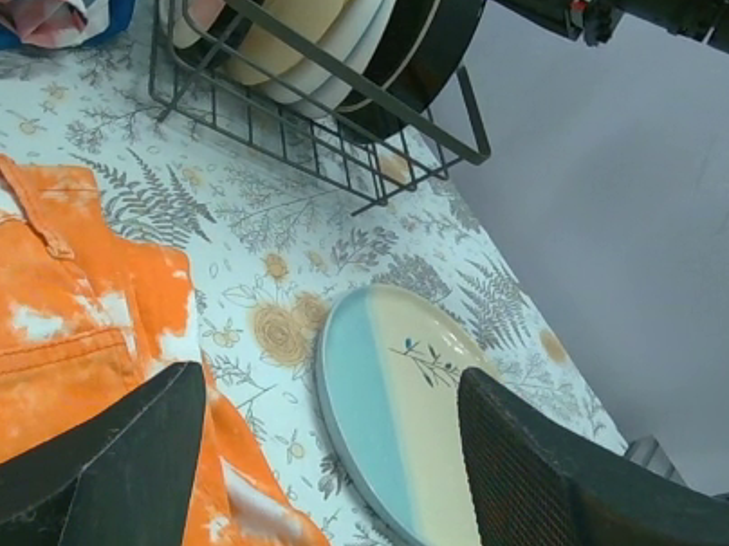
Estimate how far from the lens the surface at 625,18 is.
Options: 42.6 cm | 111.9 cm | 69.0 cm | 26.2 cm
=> 69.0 cm
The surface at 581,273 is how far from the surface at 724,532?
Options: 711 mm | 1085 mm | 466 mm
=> 711 mm
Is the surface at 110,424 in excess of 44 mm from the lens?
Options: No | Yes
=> Yes
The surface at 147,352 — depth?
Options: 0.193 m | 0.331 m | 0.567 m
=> 0.331 m
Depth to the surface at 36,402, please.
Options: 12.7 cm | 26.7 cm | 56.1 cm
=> 26.7 cm
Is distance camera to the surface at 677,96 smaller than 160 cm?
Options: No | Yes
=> Yes
